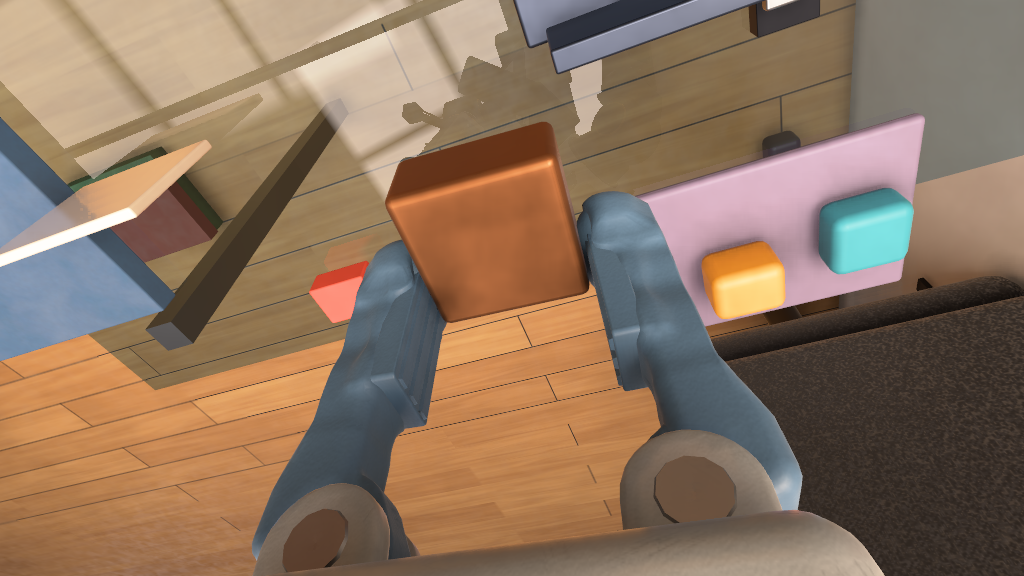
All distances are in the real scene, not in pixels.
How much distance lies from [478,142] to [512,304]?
3.5 cm

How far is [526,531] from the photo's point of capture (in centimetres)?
238.3

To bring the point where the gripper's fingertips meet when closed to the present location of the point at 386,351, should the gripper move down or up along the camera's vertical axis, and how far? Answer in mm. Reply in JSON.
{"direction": "down", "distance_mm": 19}

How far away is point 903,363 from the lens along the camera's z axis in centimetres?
71.5

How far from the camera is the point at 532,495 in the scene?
218.5cm

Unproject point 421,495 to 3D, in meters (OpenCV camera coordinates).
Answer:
(-0.382, 0.877, 2.187)

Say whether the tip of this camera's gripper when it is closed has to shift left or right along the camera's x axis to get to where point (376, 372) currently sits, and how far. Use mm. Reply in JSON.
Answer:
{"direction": "left", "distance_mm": 24}

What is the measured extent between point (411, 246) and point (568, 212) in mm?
32

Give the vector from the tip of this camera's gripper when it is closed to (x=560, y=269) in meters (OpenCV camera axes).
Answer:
(0.010, 0.003, -0.016)

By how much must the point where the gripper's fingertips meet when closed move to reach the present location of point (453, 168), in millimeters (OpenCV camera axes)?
(-11, -16, -24)

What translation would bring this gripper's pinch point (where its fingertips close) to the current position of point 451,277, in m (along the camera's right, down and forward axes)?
(-0.012, 0.005, -0.015)

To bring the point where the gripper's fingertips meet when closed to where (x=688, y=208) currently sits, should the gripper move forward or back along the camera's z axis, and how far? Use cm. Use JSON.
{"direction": "forward", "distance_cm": 31.9}

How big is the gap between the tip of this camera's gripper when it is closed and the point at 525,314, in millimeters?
1421

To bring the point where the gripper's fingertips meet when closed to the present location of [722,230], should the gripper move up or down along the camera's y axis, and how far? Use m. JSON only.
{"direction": "up", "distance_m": 0.044}

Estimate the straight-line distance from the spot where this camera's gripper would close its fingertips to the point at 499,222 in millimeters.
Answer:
24

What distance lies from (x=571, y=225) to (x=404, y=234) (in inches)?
1.29

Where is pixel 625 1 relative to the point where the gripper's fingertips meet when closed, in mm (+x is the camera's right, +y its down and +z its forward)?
(72, -175, 206)

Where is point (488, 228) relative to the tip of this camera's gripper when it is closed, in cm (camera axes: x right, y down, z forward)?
(-0.4, -0.5, -2.2)

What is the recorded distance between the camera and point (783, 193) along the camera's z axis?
0.43 metres

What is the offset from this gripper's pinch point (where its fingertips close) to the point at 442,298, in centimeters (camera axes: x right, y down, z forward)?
(-1.5, 0.9, -1.1)
